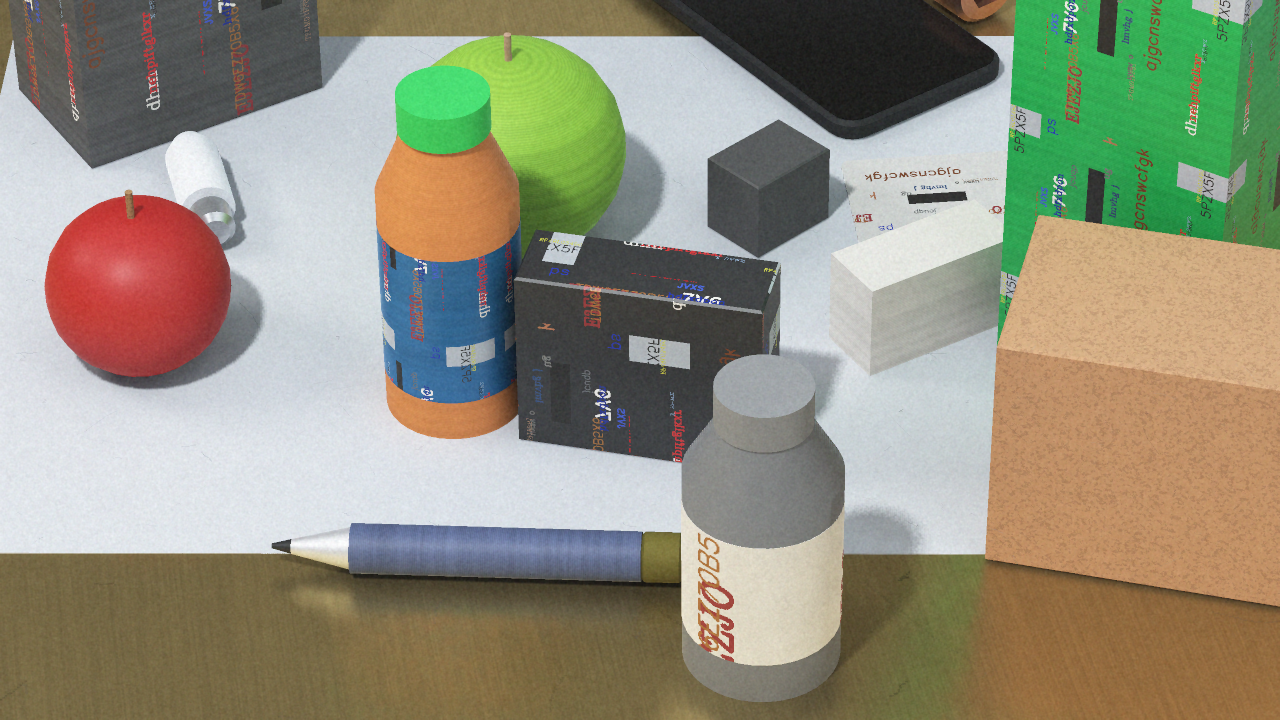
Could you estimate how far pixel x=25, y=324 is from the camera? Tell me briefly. The distance between the lens and pixel x=25, y=324 is 1.43 meters.
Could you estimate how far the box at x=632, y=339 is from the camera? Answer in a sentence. The camera is separated from the box at x=632, y=339 by 1.34 meters.
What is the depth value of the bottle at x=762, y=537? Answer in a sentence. The distance from the camera to the bottle at x=762, y=537 is 1.24 meters.
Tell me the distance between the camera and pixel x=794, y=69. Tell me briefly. The depth of pixel x=794, y=69 is 1.53 meters.
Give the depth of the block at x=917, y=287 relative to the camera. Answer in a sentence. The picture puts the block at x=917, y=287 at a depth of 1.39 meters.
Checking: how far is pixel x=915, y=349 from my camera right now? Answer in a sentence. Relative to the camera, pixel x=915, y=349 sits at a depth of 1.41 meters.
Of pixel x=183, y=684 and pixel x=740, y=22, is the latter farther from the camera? yes
